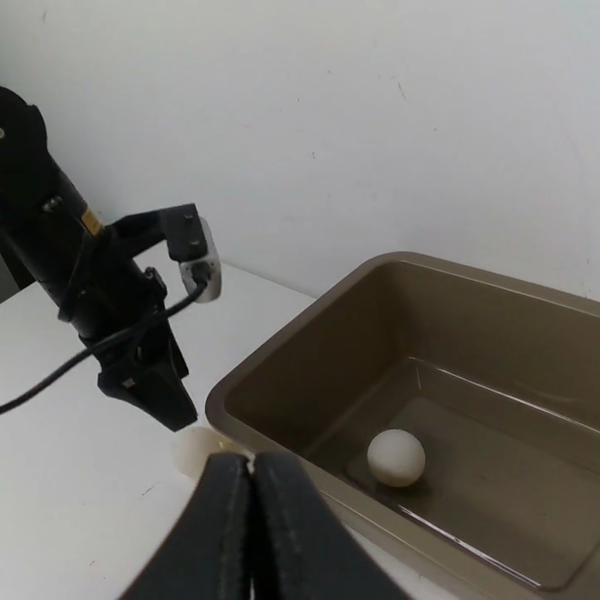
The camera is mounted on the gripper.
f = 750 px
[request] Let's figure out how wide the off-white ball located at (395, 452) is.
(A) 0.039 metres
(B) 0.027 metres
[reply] (A)
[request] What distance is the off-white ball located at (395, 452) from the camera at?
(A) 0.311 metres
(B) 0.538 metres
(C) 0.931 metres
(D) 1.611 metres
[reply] (B)
